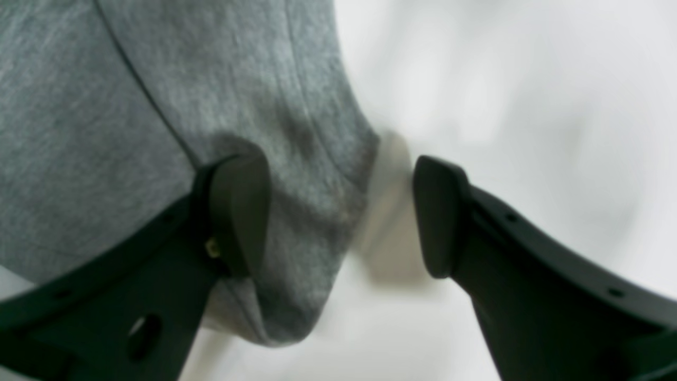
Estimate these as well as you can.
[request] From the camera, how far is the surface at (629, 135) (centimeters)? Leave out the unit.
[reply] 11.0
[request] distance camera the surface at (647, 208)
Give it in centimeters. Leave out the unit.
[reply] 11.2
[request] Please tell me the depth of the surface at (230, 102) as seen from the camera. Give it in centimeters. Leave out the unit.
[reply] 10.9
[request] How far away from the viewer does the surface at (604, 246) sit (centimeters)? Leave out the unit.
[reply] 11.5
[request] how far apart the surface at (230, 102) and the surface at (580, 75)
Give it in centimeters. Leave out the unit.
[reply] 13.3
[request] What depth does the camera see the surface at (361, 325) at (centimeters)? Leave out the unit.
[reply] 12.3
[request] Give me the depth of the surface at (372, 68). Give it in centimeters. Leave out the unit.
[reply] 11.4
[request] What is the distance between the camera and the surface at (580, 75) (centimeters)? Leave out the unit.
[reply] 11.0
